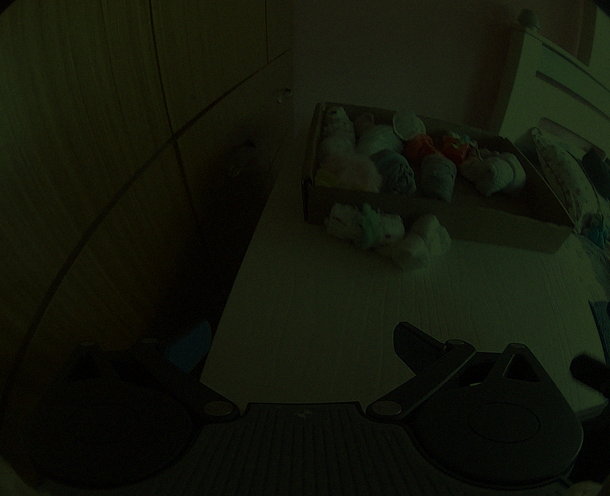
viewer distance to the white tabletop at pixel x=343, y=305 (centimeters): 20.6
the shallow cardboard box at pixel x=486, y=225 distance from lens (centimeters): 22.9
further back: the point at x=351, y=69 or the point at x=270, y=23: point at x=351, y=69
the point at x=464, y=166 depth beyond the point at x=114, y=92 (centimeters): 17.9
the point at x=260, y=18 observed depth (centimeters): 33.3
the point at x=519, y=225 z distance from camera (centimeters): 22.1
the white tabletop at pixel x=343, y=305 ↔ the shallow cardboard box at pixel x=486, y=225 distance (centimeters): 16.0
